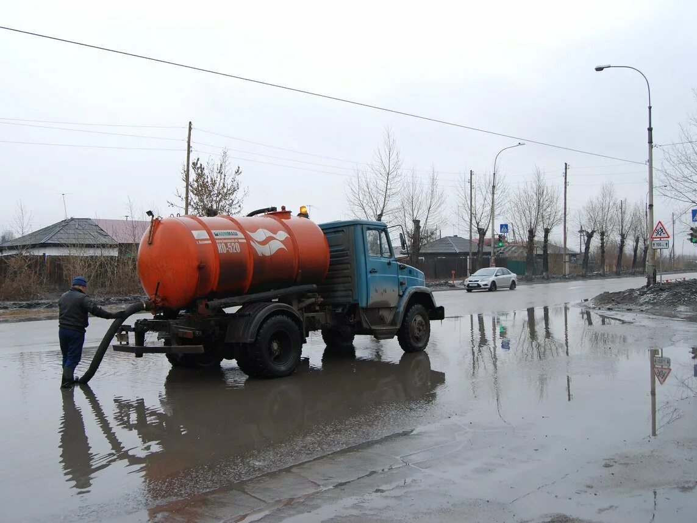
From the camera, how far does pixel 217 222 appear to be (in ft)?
28.5

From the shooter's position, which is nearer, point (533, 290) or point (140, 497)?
point (140, 497)

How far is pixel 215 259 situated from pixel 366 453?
3.87 metres

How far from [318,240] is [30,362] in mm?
5889

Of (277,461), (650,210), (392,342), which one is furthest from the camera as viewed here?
(650,210)

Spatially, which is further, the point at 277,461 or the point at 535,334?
the point at 535,334

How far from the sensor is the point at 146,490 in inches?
180

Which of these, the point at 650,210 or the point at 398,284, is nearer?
the point at 398,284

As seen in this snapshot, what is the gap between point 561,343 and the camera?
12395 mm

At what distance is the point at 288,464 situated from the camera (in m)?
5.19

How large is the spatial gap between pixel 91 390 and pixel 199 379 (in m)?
1.57

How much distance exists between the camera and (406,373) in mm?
9516

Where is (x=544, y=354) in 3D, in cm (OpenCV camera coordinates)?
(370, 176, 1100)

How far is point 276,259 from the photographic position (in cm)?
903

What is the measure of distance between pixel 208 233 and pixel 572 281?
146ft

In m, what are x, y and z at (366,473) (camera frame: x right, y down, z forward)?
(0.16, 1.81, 4.95)

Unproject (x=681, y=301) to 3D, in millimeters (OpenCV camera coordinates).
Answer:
(10987, 1311, 19392)

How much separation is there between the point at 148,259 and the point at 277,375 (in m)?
2.61

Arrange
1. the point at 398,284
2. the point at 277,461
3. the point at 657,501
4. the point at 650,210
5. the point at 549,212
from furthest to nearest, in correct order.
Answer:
the point at 549,212, the point at 650,210, the point at 398,284, the point at 277,461, the point at 657,501

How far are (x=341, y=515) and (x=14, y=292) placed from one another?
82.9ft

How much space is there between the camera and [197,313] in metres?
8.53

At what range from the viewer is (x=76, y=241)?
28089 mm

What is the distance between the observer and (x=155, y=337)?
40.3 ft
